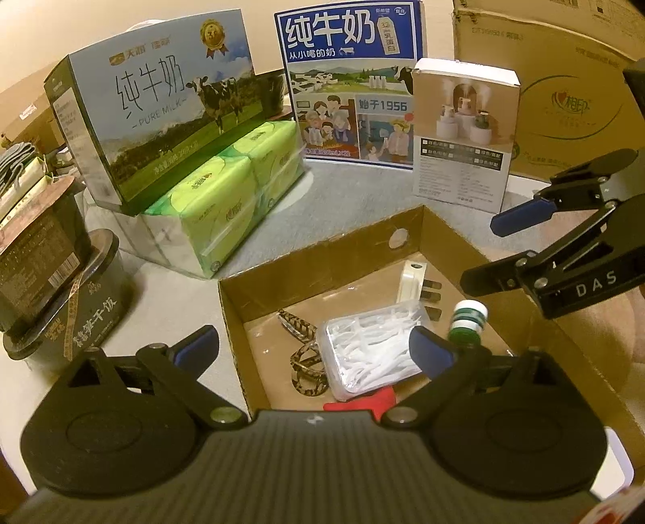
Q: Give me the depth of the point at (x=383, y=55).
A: 0.352m.
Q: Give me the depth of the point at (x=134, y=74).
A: 0.232m.
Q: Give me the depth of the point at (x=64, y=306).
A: 0.224m.
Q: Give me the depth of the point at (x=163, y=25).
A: 0.234m.
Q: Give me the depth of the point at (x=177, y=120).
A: 0.305m.
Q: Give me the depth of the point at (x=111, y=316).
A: 0.292m.
